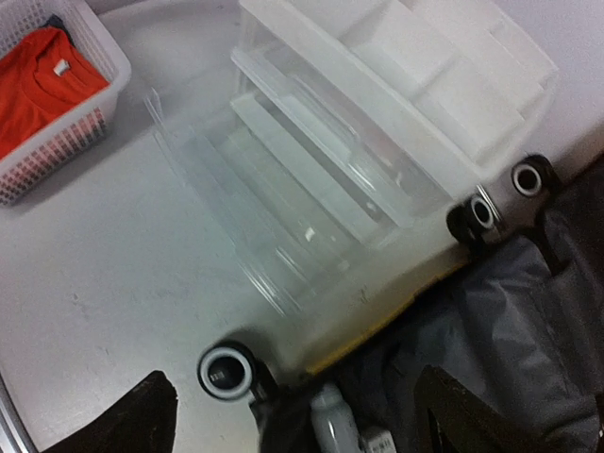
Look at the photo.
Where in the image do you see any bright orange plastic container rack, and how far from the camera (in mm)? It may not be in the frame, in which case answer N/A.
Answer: N/A
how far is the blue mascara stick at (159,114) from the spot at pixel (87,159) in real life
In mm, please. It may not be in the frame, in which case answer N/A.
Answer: N/A
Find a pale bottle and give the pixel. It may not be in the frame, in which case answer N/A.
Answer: (332,422)
